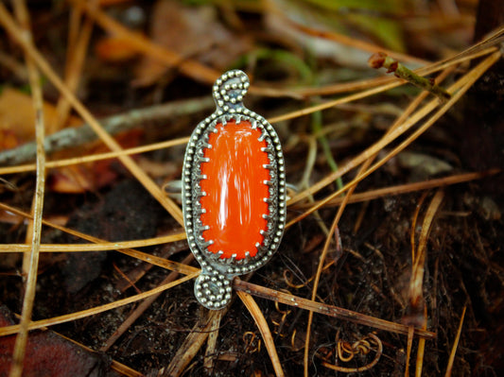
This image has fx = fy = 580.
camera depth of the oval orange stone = 10 centimetres
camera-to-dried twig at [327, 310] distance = 9 centimetres
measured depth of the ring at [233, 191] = 10 centimetres
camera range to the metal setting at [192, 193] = 10 centimetres
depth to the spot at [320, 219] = 11 centimetres
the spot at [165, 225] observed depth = 11 centimetres
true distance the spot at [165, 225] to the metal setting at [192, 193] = 1 centimetre
